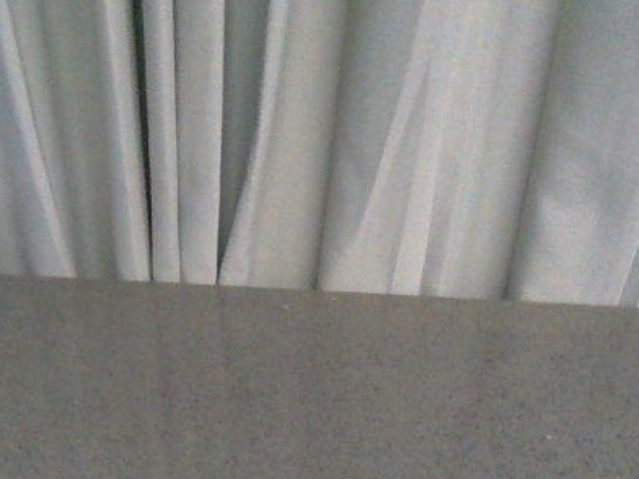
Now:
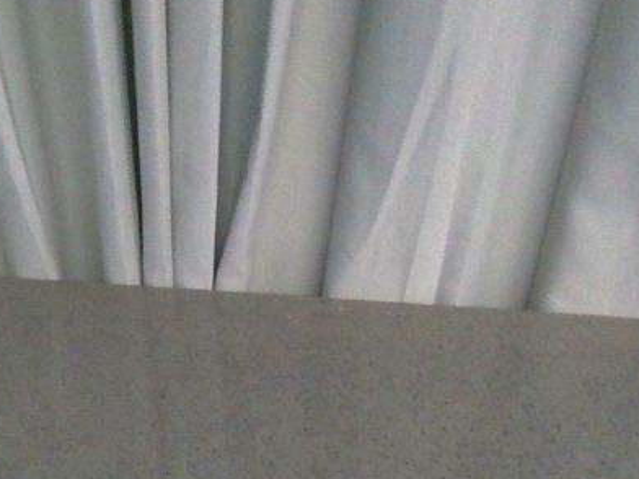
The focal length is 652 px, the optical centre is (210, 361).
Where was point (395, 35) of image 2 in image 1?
[376, 50]
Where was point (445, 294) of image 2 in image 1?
[428, 286]
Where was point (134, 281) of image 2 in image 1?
[144, 277]
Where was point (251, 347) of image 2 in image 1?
[252, 332]
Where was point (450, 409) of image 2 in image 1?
[431, 382]
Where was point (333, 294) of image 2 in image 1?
[326, 287]
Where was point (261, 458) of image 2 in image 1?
[260, 422]
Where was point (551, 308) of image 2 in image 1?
[525, 297]
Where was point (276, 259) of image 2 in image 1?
[274, 255]
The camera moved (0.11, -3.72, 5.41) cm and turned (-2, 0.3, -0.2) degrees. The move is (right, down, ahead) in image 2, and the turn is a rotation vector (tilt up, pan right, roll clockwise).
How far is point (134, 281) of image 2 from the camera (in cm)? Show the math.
Same point in image 1: (144, 277)
Lens distortion: small
Corrected for the turn = (144, 277) rotated by (2, -0.3, 0.2) degrees = (141, 253)
Parallax in y = 253 − 281 = -28 px
Pixels from centre = 253 − 361 = -108 px
Depth = (focal length × move down − pixels from centre × move ahead) ÷ parallax = (652 × (-3.72) − (-108) × 5.41) ÷ (-28) = (-2425.44 − (-584.28)) ÷ (-28) = -1841.16 ÷ (-28) = 65.8 cm
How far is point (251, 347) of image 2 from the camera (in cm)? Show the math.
Same point in image 1: (252, 332)
Lens distortion: small
Corrected for the turn = (252, 332) rotated by (2, -0.3, 0.2) degrees = (249, 309)
Parallax in y = 309 − 347 = -38 px
Pixels from centre = 309 − 361 = -52 px
Depth = (focal length × move down − pixels from centre × move ahead) ÷ parallax = (652 × (-3.72) − (-52) × 5.41) ÷ (-38) = (-2425.44 − (-281.32)) ÷ (-38) = -2144.12 ÷ (-38) = 56.4 cm
